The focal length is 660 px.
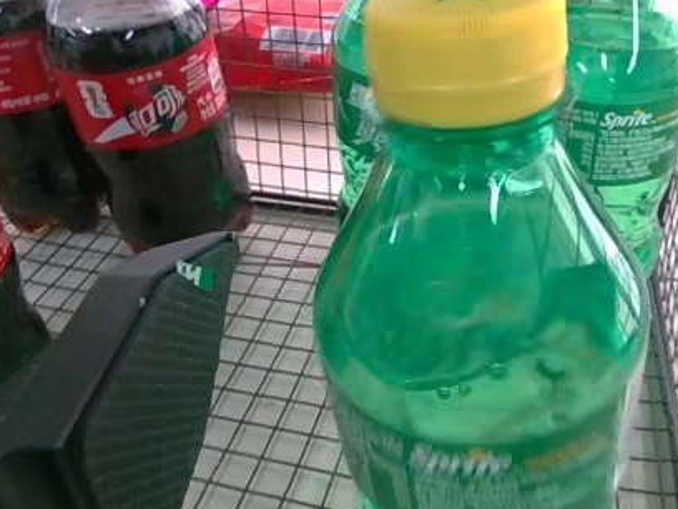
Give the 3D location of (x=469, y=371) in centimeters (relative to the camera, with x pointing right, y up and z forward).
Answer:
(1.9, -1.7, 9.7)

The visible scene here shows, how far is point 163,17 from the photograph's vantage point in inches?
9.69

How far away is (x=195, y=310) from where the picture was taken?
84 mm

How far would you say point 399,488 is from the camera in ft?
0.363

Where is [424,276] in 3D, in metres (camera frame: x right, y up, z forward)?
(0.013, -0.003, 0.098)

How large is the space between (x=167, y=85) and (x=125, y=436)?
0.208 metres

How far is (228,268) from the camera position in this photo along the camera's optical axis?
96mm

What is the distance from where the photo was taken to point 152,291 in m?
0.075

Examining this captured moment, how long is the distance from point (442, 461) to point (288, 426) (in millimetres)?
148

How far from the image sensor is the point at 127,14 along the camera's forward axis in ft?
0.795

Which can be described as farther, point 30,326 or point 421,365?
point 30,326

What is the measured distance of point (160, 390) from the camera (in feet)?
0.242

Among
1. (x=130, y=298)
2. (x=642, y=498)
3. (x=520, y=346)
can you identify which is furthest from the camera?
(x=642, y=498)

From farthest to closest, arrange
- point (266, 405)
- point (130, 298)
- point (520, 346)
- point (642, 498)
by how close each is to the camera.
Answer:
point (266, 405), point (642, 498), point (520, 346), point (130, 298)

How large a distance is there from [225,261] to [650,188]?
17.9cm

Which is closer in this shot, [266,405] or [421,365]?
[421,365]

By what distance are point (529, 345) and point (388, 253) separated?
2.5 centimetres

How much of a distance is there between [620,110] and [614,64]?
1.5 cm

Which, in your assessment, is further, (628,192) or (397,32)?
(628,192)

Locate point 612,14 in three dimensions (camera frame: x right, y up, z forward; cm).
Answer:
(8.3, 7.3, 19.0)

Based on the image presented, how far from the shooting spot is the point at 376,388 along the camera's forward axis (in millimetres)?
103

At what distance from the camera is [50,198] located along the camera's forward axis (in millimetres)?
313

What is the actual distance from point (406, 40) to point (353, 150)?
163 mm
